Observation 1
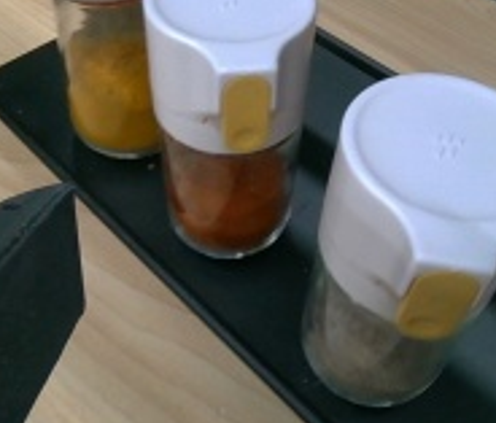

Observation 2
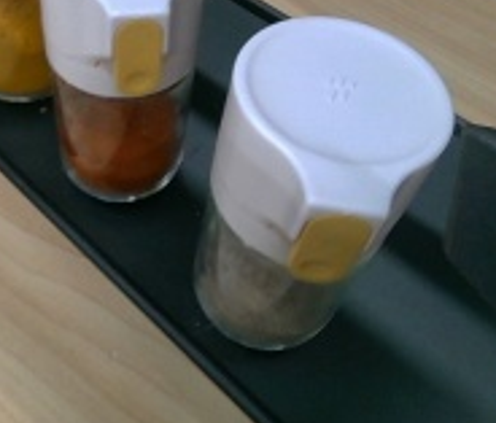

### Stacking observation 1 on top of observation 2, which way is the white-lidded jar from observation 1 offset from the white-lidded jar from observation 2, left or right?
right

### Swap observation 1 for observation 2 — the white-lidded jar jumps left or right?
left

